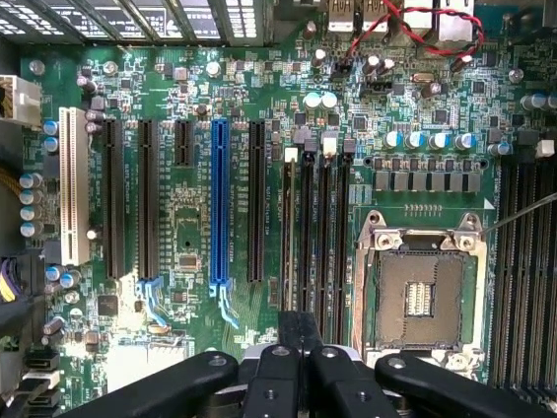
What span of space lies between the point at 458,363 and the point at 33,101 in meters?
0.280

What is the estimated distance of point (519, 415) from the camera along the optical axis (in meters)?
0.080

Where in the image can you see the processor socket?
[422, 303]

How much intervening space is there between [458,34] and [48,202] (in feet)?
0.770

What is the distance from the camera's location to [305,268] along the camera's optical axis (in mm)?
221

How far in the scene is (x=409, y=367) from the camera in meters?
0.102

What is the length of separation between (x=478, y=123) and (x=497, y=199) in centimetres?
4.5

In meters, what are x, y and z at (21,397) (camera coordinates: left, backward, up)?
(0.140, -0.203, -0.103)

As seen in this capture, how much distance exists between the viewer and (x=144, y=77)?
8.48 inches

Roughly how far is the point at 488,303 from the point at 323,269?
10.0 centimetres

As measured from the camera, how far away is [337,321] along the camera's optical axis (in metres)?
0.224

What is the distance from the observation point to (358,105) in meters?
0.220

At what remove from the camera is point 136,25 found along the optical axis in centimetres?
19.2

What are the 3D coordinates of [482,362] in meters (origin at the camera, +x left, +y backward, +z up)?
(-0.120, -0.230, -0.090)

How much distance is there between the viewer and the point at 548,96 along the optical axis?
22.1 cm
